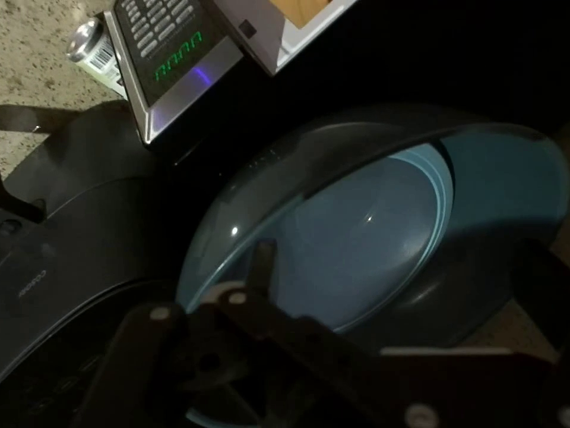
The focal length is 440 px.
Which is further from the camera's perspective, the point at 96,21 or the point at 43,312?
the point at 96,21

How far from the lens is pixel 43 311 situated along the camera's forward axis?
0.380m

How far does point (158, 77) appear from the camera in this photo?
12.27 inches

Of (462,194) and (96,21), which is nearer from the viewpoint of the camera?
(462,194)

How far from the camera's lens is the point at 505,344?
0.439 metres

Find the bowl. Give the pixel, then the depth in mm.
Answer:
(350, 237), 371 mm

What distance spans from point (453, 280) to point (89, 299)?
312 mm

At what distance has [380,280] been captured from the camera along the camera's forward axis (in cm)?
39.4

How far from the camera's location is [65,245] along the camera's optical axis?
41.2cm

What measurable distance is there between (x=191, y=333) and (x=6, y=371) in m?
0.343

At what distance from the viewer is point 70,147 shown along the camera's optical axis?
49.4 cm

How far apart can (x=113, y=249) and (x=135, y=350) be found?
12.41 inches

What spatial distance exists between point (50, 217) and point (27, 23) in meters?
0.203

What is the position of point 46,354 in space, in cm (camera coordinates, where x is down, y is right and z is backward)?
(11.5, -19.4, -37.1)

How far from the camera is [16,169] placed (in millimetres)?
537

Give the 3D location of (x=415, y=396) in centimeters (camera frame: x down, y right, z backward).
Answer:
(3.1, 2.2, -7.3)

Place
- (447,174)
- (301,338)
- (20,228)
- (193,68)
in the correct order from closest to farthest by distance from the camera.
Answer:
(301,338) < (193,68) < (447,174) < (20,228)

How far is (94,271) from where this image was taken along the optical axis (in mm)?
379
